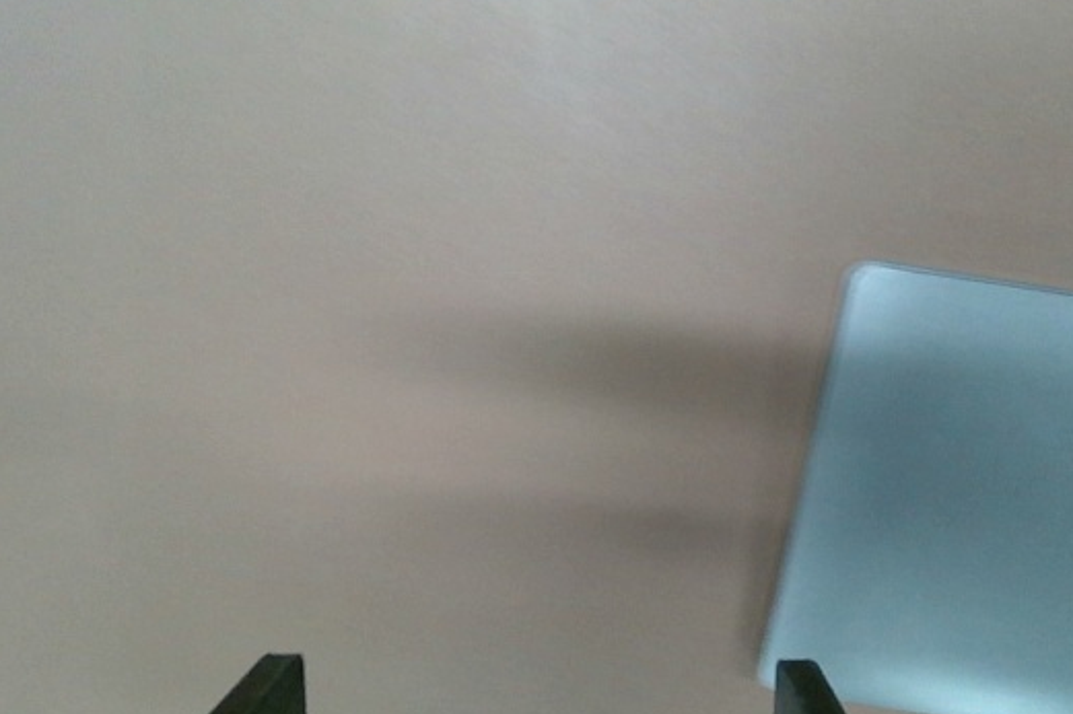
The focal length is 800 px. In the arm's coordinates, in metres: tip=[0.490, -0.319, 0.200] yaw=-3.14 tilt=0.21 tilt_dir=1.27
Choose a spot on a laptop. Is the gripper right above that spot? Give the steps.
Laptop: pixel (1014, 554)
Where the gripper would land: (597, 384)
Gap right in the picture ≈ 0.188 m
Gap up in the picture ≈ -0.078 m
Picture right, in the arm's axes = (cos(yaw), sin(yaw)) = (cos(-3.14), sin(-3.14)) = (-1.000, -0.002)
Picture up, in the arm's axes = (-sin(yaw), cos(yaw)) = (0.002, -1.000)
Move = gap right × picture right + gap up × picture up = 0.188 × (-1.000, -0.002) + (-0.078) × (0.002, -1.000) = (-0.188, 0.078) m
New position = tip + move = (0.490, -0.319) + (-0.188, 0.078) = (0.302, -0.241) m
Length of the move = √((-0.188)² + 0.078²) = 0.204 m
Lined up (within 0.02 m)? 0.204 ≥ 0.02, so no
